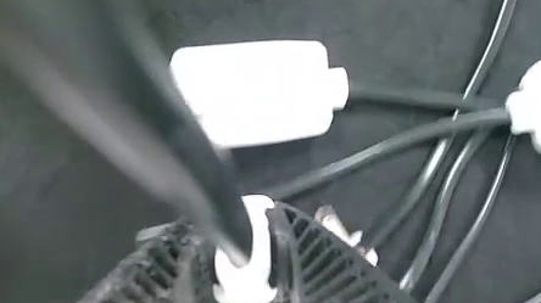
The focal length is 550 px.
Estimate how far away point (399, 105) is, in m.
0.197
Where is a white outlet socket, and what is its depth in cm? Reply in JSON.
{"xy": [260, 91], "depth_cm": 17.3}
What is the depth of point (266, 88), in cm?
17.3
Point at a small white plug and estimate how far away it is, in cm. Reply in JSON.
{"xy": [244, 270], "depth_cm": 12.0}
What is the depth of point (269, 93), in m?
0.173
